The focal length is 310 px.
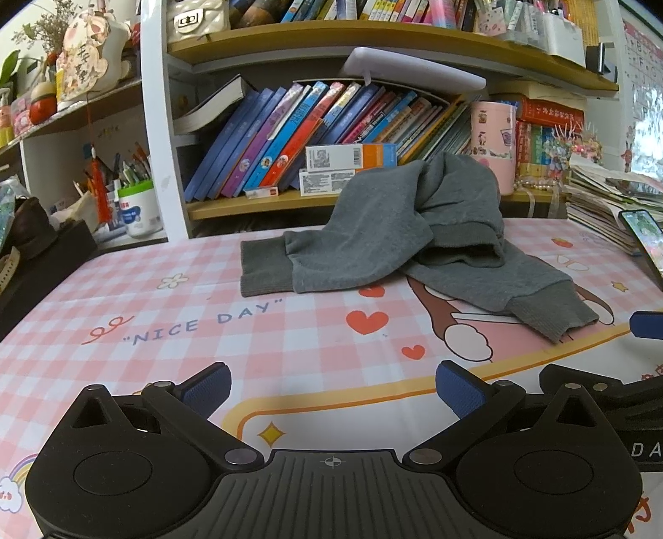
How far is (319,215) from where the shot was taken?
529mm

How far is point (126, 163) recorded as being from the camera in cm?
57.1

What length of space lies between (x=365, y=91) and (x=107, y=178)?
1.939 feet

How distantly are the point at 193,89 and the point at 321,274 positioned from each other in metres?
0.545

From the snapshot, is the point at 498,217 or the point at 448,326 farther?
the point at 498,217

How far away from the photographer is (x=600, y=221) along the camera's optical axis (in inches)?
15.74

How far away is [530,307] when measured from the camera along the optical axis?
0.213 metres

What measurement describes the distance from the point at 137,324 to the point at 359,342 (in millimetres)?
210

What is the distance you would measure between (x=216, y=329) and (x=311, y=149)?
1.058ft

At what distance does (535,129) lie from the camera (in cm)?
55.2

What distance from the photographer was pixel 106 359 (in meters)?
0.211

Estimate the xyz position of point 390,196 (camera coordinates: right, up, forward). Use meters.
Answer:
(0.062, 0.078, 0.325)

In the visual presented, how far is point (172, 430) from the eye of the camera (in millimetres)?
67

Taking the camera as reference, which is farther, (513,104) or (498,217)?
(513,104)

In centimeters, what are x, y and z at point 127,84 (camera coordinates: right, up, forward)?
(-35.9, 33.5, 40.1)

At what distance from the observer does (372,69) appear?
1.365 feet

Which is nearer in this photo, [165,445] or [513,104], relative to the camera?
[165,445]

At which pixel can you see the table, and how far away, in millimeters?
[292, 334], 238 millimeters
